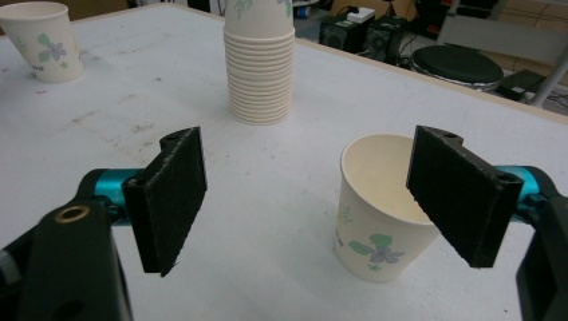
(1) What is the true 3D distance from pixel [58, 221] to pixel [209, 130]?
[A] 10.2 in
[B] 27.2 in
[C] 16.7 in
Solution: [A] 10.2 in
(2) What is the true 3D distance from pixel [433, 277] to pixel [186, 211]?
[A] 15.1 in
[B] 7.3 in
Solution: [B] 7.3 in
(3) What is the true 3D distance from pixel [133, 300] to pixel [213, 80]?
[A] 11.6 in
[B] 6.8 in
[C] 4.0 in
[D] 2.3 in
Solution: [A] 11.6 in
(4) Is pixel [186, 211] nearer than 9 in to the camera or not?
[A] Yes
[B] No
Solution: [A] Yes
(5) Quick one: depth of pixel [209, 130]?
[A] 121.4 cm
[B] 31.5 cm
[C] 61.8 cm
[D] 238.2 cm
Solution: [B] 31.5 cm
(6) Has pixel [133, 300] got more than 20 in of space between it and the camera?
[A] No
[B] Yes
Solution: [A] No
